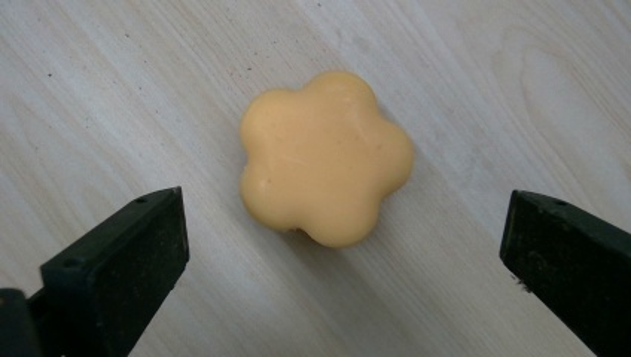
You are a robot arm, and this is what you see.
**Question:** In the real world, how wide is the soap at pixel [323, 158]?
**Answer:** 57 mm

**Question:** Could you estimate how far the soap at pixel [323, 158] is from the camera?
**Answer:** 110 mm

